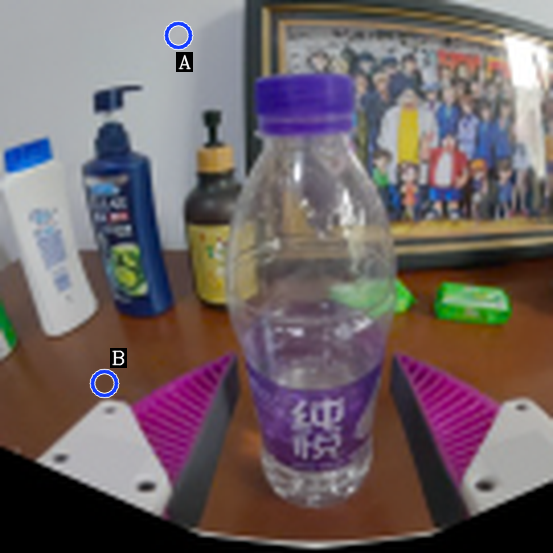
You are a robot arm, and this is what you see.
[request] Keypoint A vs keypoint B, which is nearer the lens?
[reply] keypoint B
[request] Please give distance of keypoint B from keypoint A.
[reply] about 41.5 centimeters
